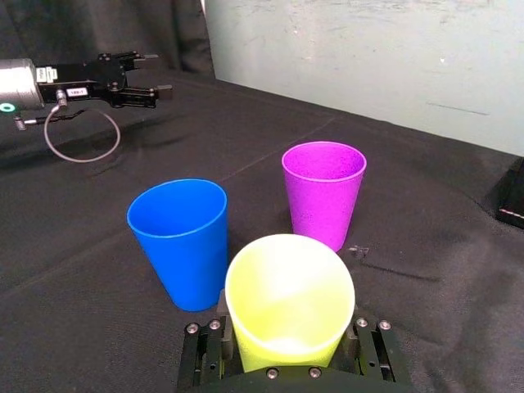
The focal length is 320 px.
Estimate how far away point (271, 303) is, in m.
0.18
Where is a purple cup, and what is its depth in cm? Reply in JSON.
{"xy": [324, 171], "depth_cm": 28.6}
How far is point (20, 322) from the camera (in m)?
0.24
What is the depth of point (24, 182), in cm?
40.8
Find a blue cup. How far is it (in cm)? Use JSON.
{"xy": [177, 220], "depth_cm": 24.5}
